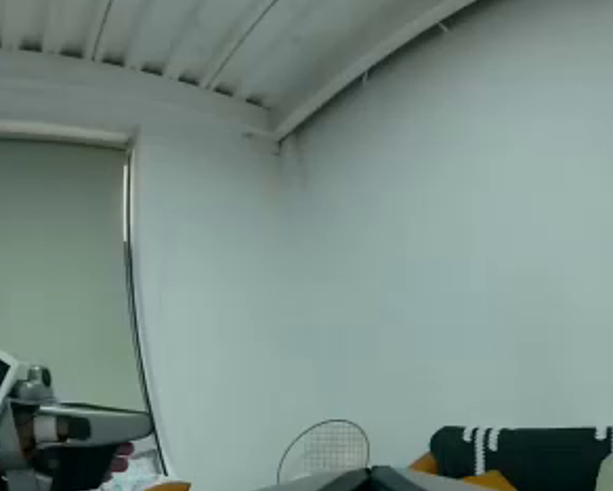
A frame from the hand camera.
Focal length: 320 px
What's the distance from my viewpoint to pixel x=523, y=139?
Somewhere near 1325 mm.
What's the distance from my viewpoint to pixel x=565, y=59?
Somewhere near 1179 mm.
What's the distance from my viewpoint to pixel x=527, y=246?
Somewhere near 1250 mm.
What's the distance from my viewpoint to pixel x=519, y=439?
Somewhere near 1077 mm.
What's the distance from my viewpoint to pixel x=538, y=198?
Somewhere near 1241 mm.
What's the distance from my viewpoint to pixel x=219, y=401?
Somewhere near 1765 mm.
